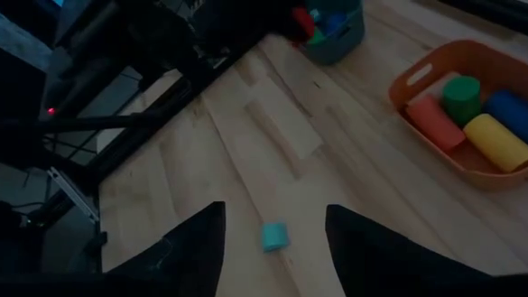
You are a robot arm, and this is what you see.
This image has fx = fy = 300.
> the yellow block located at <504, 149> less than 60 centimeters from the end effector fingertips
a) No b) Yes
b
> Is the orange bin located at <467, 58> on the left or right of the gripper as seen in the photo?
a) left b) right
b
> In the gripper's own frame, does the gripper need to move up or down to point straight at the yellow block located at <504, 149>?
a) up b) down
b
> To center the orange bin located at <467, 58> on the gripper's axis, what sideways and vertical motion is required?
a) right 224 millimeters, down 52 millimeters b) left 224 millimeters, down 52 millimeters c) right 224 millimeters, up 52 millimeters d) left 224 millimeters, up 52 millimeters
c
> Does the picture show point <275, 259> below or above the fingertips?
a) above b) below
b
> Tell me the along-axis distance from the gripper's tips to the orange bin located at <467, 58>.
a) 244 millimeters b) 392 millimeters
a
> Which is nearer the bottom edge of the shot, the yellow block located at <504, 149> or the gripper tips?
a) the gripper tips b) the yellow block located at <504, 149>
a
